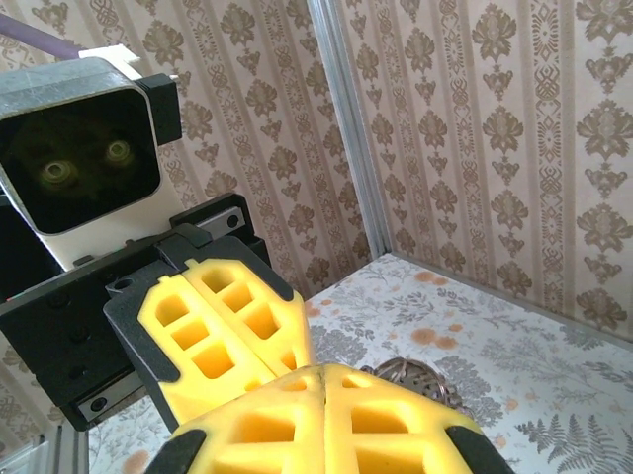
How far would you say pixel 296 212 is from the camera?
2.844 ft

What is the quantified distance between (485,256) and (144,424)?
679mm

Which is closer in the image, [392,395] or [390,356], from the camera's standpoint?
[392,395]

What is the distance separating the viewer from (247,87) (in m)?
0.749

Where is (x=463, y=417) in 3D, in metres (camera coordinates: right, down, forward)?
(0.025, 0.031, 0.066)

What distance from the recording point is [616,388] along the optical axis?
0.480 m

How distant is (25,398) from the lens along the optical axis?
0.674 metres

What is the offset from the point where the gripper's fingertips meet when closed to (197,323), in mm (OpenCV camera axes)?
(-39, -9, 26)

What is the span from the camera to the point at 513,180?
0.605m

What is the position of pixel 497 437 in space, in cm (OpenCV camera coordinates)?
(21.8, 24.6, 46.6)

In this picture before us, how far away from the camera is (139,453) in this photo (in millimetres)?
599

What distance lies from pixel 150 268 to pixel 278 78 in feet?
2.363

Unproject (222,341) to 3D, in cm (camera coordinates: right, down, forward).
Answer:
(-2.9, 3.1, 11.5)

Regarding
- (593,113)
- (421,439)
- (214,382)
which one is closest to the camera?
(421,439)

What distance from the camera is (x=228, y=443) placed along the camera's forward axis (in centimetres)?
6.0

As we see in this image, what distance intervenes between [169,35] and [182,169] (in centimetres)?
23.1

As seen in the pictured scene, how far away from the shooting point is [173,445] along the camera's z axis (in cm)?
6.0

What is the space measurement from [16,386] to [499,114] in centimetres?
91.6

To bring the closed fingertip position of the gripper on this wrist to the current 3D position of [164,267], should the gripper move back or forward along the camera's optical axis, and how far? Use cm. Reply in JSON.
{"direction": "forward", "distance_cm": 4.3}

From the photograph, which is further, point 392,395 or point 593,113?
point 593,113

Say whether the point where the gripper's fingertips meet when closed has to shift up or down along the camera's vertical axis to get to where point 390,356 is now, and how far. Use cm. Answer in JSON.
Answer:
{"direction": "down", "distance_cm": 16.3}

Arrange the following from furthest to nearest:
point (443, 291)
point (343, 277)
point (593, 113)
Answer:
1. point (343, 277)
2. point (443, 291)
3. point (593, 113)

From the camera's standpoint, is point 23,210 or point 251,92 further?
point 251,92

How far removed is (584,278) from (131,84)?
66.1cm

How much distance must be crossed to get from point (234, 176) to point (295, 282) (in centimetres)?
28.8

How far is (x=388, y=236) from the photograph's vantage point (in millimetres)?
975

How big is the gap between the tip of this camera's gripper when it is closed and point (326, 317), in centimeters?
69.7
